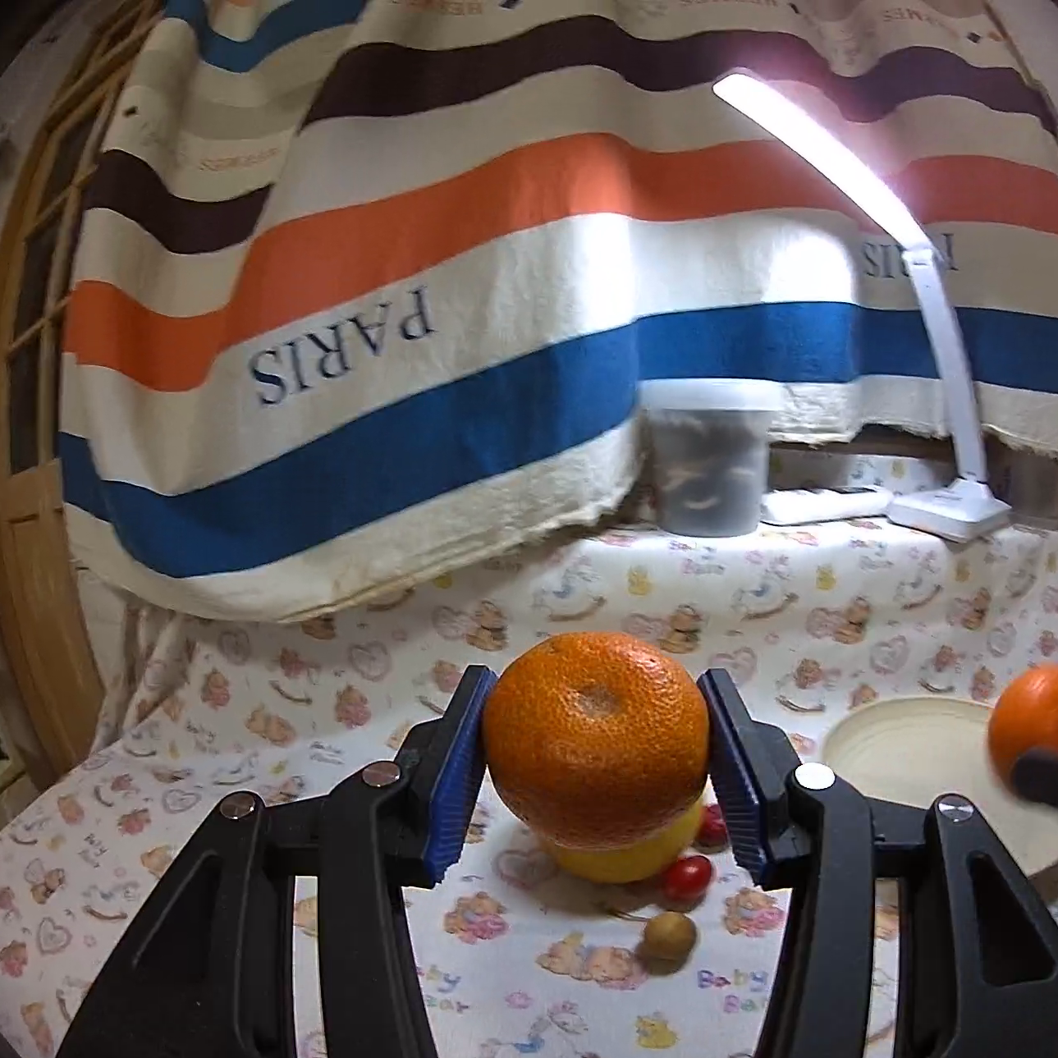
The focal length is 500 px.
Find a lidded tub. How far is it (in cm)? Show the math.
Location: (710, 469)
Opposite edges: (710, 378), (710, 537)
Span in pixels = 537 - 378 = 159 px
Physical span ≈ 10.7 cm
Depth = focal length * physical span / span in pixels = 500 * 10.7 / 159 = 33.6 cm
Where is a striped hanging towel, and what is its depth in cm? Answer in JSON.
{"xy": [431, 329], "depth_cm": 27.1}
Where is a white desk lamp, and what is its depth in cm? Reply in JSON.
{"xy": [948, 501], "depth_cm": 34.2}
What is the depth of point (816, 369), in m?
0.339
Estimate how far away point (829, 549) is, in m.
0.325
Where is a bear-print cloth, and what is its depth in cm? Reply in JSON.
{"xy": [245, 763], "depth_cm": 30.1}
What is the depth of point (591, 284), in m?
0.277
